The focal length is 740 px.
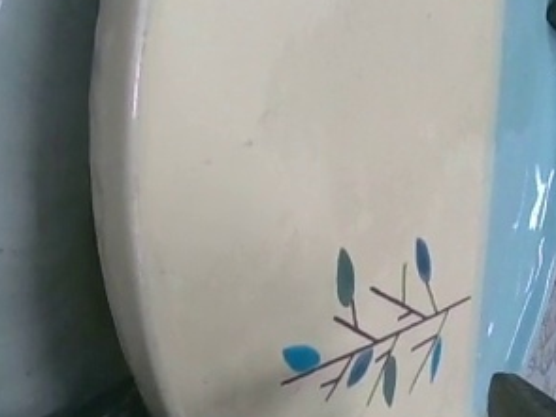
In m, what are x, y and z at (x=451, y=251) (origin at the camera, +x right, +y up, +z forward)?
(0.048, -0.012, 0.201)

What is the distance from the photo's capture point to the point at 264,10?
13.0 centimetres

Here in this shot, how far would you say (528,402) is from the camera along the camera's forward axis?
0.383 ft

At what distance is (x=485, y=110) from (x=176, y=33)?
122mm

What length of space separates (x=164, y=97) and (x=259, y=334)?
0.150ft

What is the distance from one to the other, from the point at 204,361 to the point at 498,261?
0.137m

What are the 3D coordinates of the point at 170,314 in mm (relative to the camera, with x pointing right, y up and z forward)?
(-16, -16, 113)

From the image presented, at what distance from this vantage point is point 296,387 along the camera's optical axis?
143mm

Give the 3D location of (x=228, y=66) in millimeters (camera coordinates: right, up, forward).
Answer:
(-8, 22, 123)

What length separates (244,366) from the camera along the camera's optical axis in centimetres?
12.9

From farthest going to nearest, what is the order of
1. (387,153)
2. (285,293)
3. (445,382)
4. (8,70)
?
1. (445,382)
2. (387,153)
3. (285,293)
4. (8,70)

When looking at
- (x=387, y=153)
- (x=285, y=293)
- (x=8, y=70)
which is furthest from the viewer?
(x=387, y=153)

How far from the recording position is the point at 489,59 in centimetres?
20.7

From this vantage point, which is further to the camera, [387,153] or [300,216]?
[387,153]

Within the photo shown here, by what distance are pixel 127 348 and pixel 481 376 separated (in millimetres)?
150

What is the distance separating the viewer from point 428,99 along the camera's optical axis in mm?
182

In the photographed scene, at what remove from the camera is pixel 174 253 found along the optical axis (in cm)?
11.4

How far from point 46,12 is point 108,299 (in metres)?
0.041

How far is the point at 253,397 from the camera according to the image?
0.432ft

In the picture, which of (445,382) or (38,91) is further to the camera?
(445,382)

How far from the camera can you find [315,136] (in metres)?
0.146
